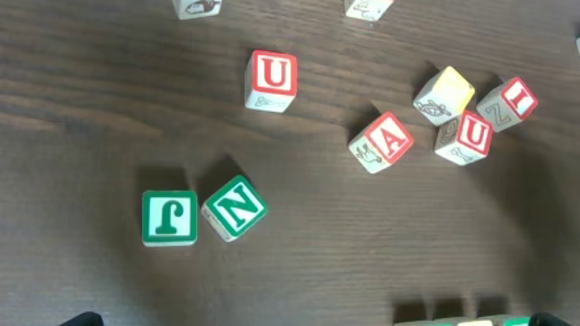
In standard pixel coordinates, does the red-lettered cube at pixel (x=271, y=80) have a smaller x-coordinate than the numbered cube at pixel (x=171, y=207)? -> no
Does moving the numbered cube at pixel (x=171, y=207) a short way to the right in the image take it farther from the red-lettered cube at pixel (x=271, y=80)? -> no
